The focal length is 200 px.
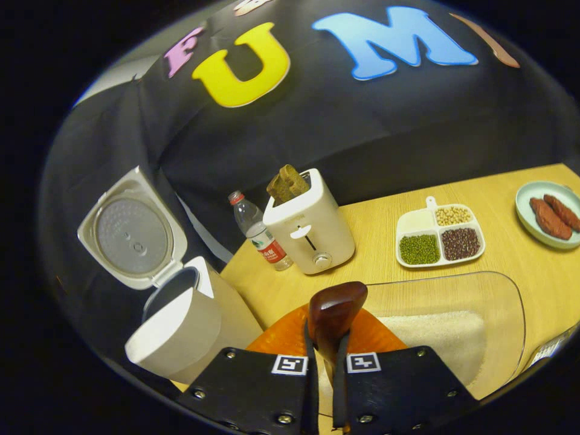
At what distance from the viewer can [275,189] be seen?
352 millimetres

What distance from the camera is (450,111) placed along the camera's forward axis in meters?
0.260

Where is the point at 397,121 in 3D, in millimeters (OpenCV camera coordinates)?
(234, -257, 342)

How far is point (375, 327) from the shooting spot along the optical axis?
8.7 centimetres

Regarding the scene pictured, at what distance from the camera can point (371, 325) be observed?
0.090 metres

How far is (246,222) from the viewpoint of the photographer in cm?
37.8

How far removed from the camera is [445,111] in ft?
0.874

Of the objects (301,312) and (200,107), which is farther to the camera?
(200,107)

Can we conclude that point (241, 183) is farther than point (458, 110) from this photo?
Yes

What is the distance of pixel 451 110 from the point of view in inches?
10.08

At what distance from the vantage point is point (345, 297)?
0.080 metres

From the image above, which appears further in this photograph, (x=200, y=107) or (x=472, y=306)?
(x=200, y=107)

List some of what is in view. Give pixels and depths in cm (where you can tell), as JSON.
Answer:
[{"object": "clear rice container", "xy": [481, 302]}, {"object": "glossy wooden spoon", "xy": [333, 315], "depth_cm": 7.8}]

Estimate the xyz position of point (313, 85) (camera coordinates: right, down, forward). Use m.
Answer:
(0.039, -0.366, 0.368)

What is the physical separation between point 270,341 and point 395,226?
371mm

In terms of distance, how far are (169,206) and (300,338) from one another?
30.29 inches

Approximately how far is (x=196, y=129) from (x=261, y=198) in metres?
0.361

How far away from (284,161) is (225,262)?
0.575m
